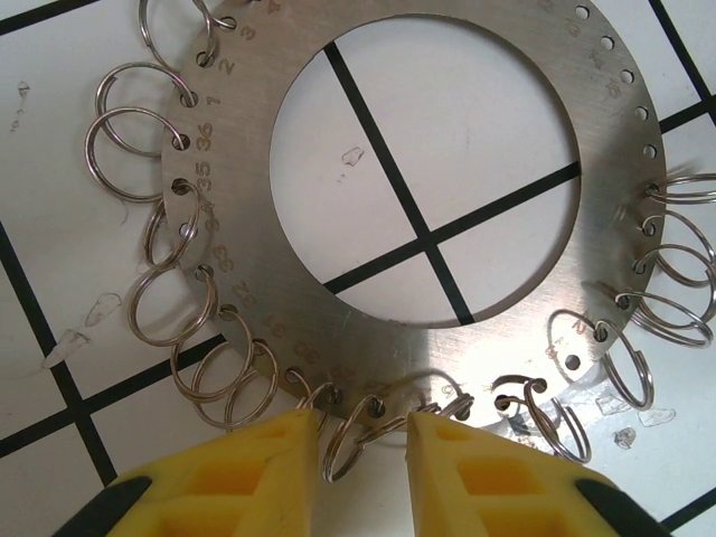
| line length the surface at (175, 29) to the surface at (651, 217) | 5.7in |
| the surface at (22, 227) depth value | 4.4in |
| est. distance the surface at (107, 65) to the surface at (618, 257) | 5.9in |
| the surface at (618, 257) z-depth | 4.9in |
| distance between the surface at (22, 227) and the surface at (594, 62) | 6.5in |
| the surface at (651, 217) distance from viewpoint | 5.0in |
